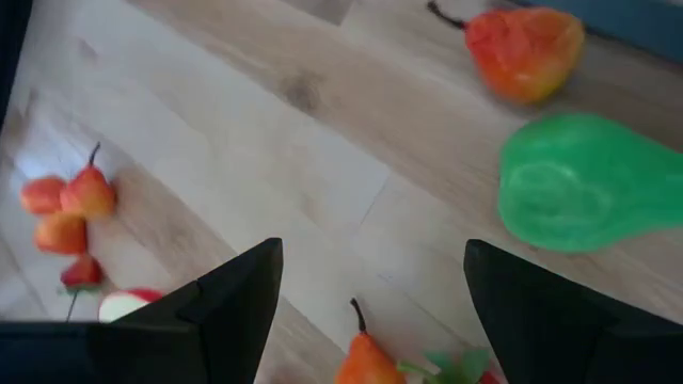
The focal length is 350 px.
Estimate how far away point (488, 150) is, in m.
0.137
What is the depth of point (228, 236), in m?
0.199
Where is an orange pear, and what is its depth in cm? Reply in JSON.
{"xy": [363, 363], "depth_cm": 14.7}
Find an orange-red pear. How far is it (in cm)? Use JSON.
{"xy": [523, 48], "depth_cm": 10.9}
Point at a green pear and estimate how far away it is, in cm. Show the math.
Position in the image: (582, 180)
Opposite edges: (590, 114), (590, 252)
Span in pixels = 252 - 114 = 138 px
Physical span ≈ 4.5 cm
Depth = focal length * physical span / span in pixels = 350 * 4.5 / 138 = 11.4 cm
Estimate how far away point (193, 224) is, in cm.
21.2
